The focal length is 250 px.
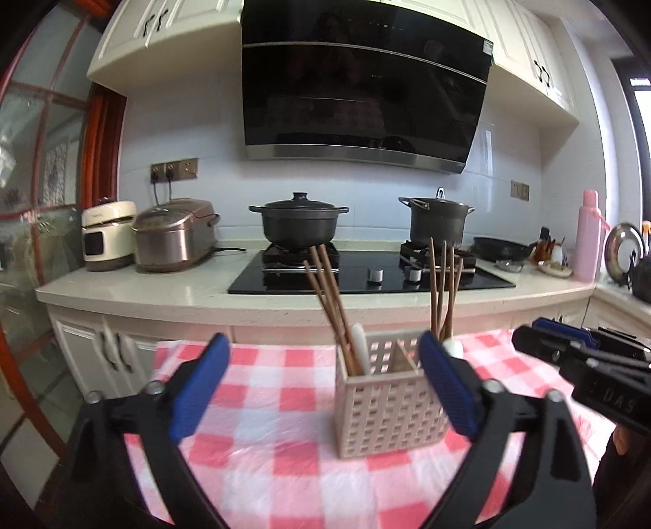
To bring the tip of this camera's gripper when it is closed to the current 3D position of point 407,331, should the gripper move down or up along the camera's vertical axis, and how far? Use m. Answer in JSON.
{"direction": "down", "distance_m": 0.041}

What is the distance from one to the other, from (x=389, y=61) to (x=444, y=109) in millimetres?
275

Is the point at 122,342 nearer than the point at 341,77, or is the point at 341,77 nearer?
the point at 122,342

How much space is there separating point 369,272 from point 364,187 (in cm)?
53.1

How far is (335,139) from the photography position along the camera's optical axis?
82.2cm

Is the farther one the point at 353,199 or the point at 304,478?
the point at 353,199

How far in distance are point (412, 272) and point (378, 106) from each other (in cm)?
59.2

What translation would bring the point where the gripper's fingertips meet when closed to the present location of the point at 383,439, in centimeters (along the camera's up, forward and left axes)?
(-15.9, 10.0, -6.8)

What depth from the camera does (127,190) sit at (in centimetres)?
89.8

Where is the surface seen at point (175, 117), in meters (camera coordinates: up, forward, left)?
(0.681, 0.836, 0.673)

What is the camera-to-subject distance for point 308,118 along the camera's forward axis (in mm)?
759

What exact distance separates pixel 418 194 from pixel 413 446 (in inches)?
39.41

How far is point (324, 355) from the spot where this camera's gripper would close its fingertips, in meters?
0.370

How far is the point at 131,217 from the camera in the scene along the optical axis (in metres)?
0.716

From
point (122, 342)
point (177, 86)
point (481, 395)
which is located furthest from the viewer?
point (177, 86)

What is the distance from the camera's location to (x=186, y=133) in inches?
34.08

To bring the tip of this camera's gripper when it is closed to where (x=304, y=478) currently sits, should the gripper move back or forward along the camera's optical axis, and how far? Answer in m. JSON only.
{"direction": "forward", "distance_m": 0.082}

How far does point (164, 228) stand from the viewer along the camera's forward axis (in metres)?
0.604

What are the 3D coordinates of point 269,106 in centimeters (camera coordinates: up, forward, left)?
(54.8, 71.3, 18.8)

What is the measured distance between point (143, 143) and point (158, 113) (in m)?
0.161

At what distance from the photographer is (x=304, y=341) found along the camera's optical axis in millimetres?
502

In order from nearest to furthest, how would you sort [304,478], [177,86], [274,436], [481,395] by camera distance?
[481,395] < [304,478] < [274,436] < [177,86]

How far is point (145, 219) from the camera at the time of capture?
610 millimetres

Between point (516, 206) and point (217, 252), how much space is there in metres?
1.518

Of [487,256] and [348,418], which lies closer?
[348,418]

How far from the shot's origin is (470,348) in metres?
0.471

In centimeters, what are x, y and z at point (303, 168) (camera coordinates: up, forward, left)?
(40.1, 95.9, 8.6)
